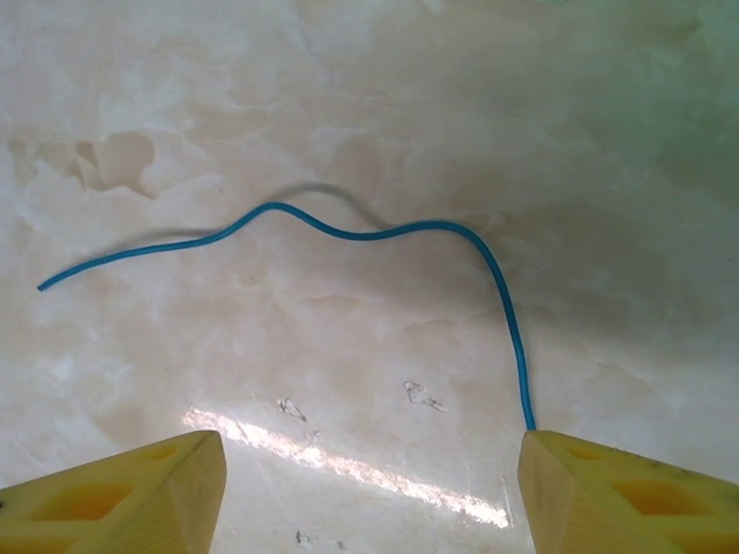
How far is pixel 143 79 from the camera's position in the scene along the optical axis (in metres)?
0.190

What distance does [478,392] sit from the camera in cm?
16.7

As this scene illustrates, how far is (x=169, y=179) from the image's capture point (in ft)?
0.620

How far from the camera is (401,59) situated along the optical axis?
0.168 meters

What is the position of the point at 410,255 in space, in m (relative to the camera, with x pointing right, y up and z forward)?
(0.015, 0.010, 0.170)

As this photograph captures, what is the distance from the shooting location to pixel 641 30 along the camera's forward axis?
152mm

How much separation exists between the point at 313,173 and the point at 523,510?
14.9 centimetres

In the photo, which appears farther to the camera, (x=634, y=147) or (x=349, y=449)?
(x=349, y=449)

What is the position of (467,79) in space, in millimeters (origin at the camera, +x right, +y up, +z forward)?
(35, 74, 164)

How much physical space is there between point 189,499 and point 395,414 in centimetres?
10.4

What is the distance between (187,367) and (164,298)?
0.031 metres

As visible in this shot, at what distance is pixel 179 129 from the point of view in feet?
0.615

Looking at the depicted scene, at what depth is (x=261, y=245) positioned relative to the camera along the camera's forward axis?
0.182m

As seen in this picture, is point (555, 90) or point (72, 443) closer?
point (555, 90)

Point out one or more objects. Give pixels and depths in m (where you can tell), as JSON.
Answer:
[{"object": "loose blue cable", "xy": [346, 234]}, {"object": "table", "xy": [346, 104], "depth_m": 0.173}]

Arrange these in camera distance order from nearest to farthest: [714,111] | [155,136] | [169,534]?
[169,534] → [714,111] → [155,136]

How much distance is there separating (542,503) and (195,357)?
15.0 cm

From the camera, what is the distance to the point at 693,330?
0.152 meters
